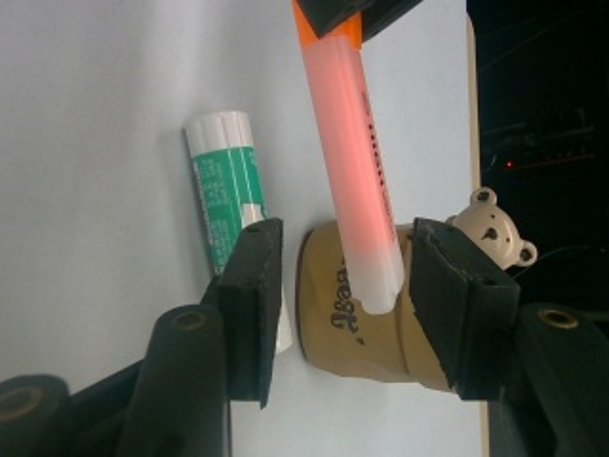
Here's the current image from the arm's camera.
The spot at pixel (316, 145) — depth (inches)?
9.3
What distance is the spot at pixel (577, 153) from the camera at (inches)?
64.7
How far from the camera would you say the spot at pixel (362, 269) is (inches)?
4.8
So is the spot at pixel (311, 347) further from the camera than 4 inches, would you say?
yes
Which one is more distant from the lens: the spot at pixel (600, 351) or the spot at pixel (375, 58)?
spot at pixel (375, 58)
